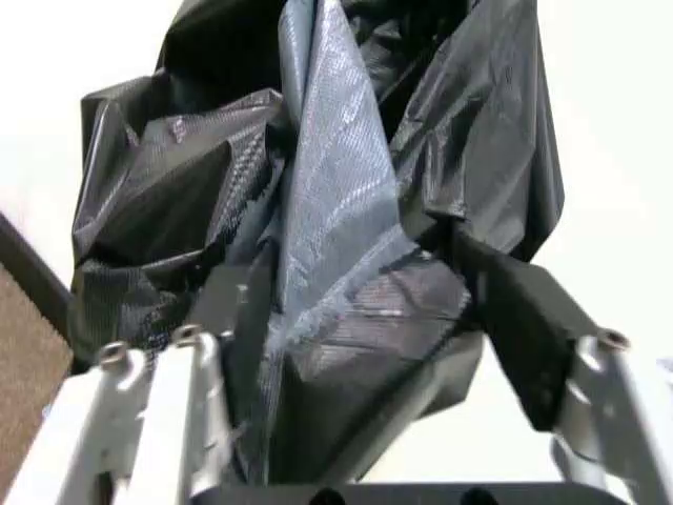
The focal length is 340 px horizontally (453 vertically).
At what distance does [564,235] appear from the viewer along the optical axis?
0.890 feet

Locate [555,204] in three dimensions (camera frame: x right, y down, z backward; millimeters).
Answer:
(148, -26, -224)

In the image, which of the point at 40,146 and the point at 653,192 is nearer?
the point at 653,192

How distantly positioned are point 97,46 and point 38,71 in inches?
3.72

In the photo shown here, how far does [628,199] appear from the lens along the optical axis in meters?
0.26

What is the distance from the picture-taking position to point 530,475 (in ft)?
1.04

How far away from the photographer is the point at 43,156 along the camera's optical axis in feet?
1.39

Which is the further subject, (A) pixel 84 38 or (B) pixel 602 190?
(A) pixel 84 38

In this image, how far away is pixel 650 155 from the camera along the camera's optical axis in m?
0.25

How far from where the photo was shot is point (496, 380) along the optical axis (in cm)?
31.0

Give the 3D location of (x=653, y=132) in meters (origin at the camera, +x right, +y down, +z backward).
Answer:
(0.231, -0.068, -0.243)

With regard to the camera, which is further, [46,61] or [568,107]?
[46,61]

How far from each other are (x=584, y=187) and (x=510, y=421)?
16.4 cm

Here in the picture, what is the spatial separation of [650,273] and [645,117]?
88mm

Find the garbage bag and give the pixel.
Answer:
[347,242]

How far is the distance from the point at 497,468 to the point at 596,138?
231 mm

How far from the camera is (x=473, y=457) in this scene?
12.91 inches

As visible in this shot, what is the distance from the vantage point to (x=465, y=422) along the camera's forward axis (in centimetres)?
32.5
